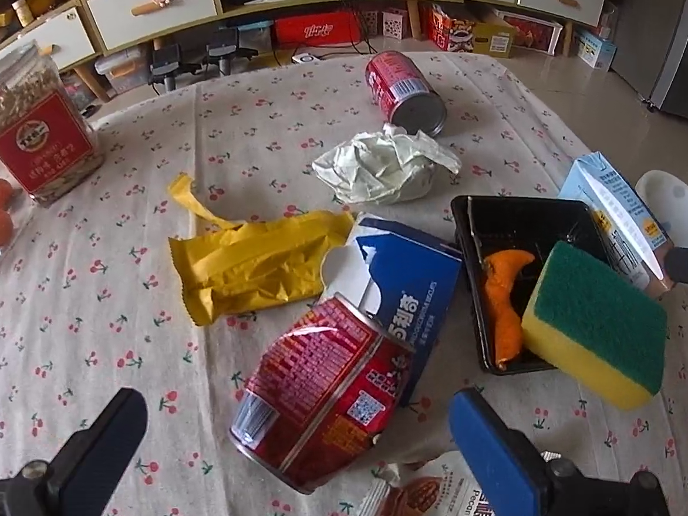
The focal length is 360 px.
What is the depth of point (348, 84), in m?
0.326
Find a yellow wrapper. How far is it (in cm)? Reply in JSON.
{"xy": [245, 267], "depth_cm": 21.4}
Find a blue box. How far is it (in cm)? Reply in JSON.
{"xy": [398, 272], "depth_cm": 19.5}
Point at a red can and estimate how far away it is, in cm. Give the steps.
Position in the image: (319, 399)
Opposite edges: (263, 354), (378, 435)
Size in pixels = √((378 - 263)² + (435 - 354)²) = 141 px
True size ≈ 6.4 cm
Distance from the camera = focal length × true size / size in pixels = 360 × 6.4 / 141 = 16.3 cm
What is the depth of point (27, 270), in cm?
25.5
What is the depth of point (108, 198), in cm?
28.0
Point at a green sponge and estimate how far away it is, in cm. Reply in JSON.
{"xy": [600, 330], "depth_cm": 12.4}
